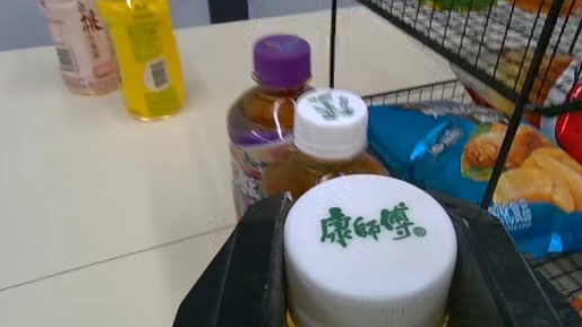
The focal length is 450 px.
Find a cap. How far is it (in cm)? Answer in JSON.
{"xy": [369, 241], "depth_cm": 7.6}
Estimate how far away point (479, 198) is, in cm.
25.3
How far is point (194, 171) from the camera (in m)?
0.382
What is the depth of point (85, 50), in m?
0.442
